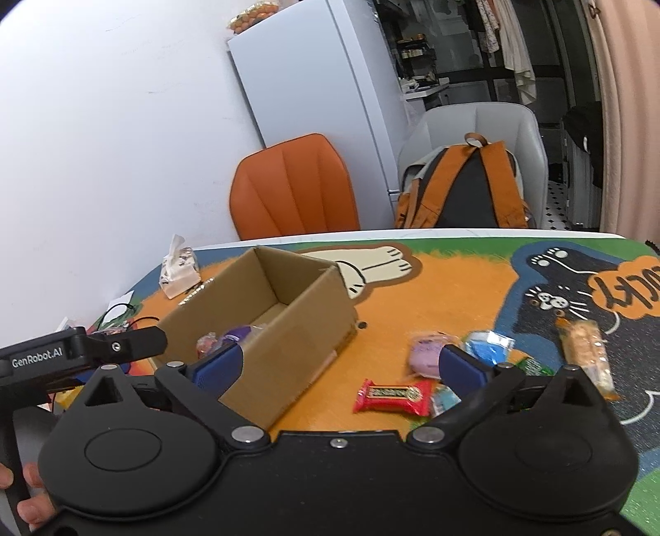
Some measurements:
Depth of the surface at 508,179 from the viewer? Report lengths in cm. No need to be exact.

63

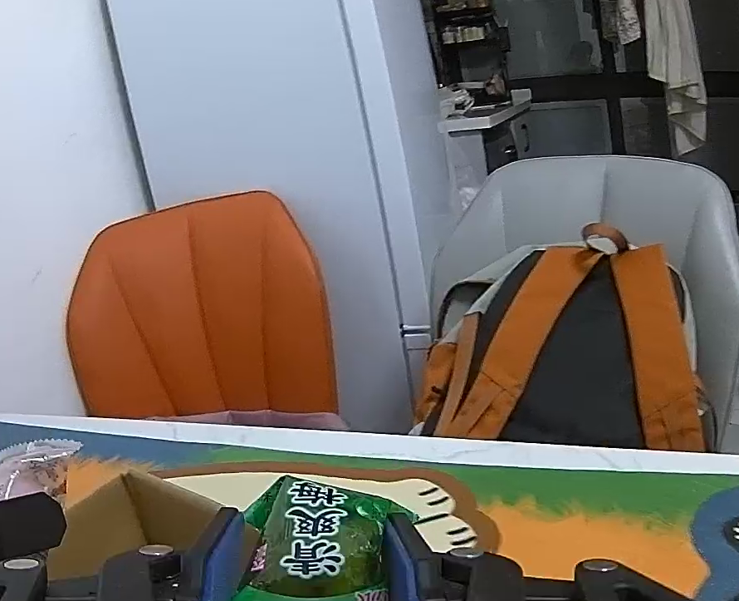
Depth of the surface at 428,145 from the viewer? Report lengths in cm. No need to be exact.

126

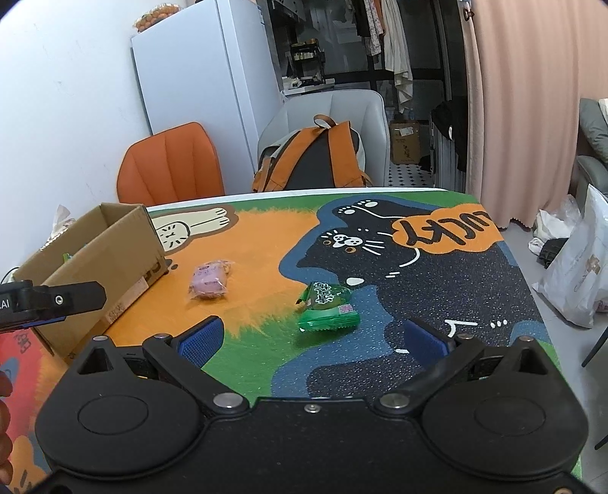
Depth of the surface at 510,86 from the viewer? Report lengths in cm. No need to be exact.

102

